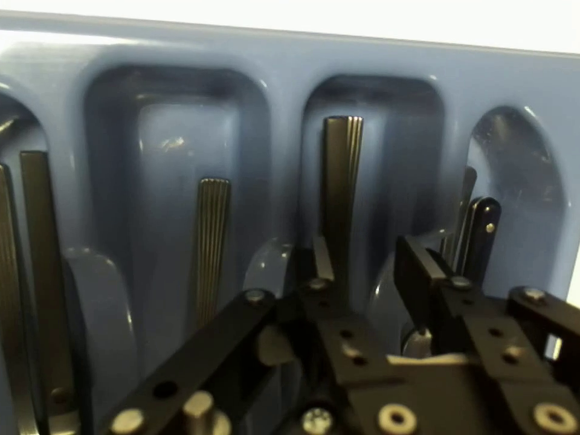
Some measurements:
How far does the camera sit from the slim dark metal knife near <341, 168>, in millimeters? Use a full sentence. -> In camera coordinates, the slim dark metal knife near <341, 168> has a depth of 179 mm.
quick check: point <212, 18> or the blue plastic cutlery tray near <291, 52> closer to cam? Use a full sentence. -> Point <212, 18> and the blue plastic cutlery tray near <291, 52> differ in depth, and the closer of them is the blue plastic cutlery tray near <291, 52>.
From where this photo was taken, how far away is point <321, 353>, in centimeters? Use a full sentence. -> Looking through the camera, point <321, 353> is about 9.6 cm away.
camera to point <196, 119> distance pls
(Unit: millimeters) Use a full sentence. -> The z-distance from the camera to point <196, 119> is 169 mm.
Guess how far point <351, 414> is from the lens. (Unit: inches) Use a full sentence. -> Looking through the camera, point <351, 414> is about 2.9 in away.
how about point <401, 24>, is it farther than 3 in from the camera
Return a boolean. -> true
